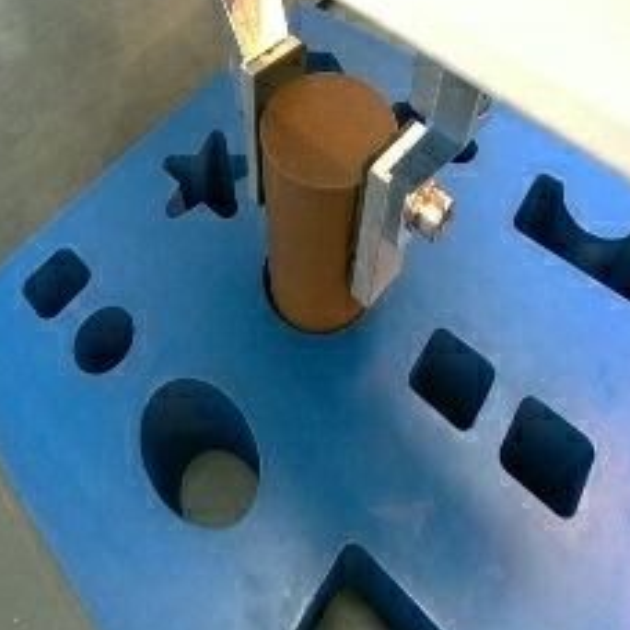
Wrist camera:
Give the 3D distance separating the surface at (158, 495) and the surface at (302, 338).
A: 6.2 cm B: 4.0 cm C: 9.5 cm
A
camera to the surface at (158, 495) distance pls
A: 13.2 cm B: 18.6 cm C: 9.4 cm
A
I'm checking: the surface at (178, 252) further than 40 cm from the camera?
A: No B: Yes
A
Pick the nearer of the surface at (302, 338) and the surface at (241, 551).
A: the surface at (302, 338) B: the surface at (241, 551)
B
Estimate the real-world distance between the surface at (542, 164) and the surface at (15, 327).
A: 37.0 cm B: 22.4 cm
B
The surface at (31, 136) is how far from the camera?
A: 34.5 cm B: 10.7 cm C: 15.8 cm D: 23.3 cm
D
Estimate the distance from the camera to the surface at (542, 164).
A: 19.3 cm B: 37.2 cm
A
What's the camera depth reading for the surface at (15, 327)?
A: 16.0 cm B: 10.0 cm
A
